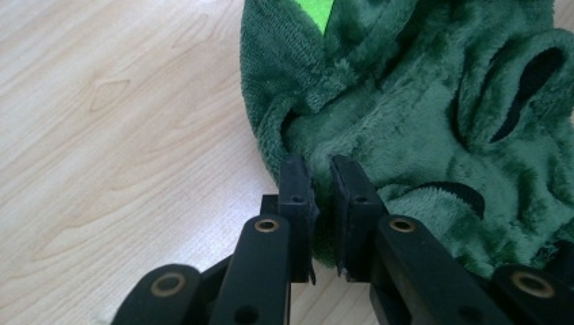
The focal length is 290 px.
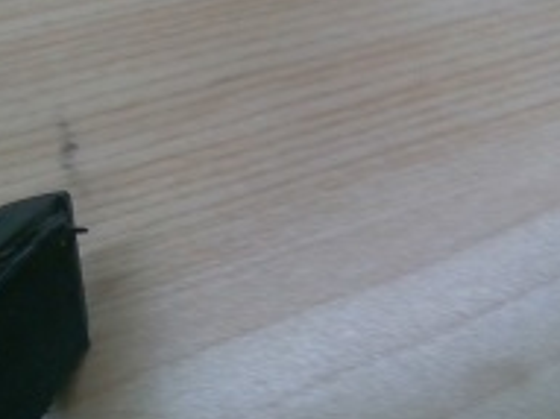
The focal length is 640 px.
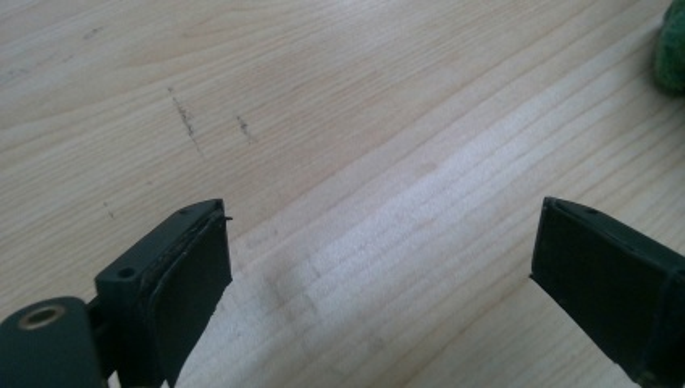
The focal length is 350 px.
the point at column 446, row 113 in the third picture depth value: 6 in
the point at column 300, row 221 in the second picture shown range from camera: 4 in
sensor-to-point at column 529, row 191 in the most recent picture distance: 5 in
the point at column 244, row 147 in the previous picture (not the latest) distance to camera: 4 in
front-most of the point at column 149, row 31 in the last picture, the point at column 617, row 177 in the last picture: the point at column 617, row 177 in the last picture
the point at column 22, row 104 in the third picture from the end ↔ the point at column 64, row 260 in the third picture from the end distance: 4 in
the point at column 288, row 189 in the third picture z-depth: 6 in
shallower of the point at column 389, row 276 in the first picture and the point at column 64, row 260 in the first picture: the point at column 389, row 276 in the first picture
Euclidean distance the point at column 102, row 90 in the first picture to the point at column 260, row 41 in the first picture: 6 in
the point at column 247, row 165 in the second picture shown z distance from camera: 4 in
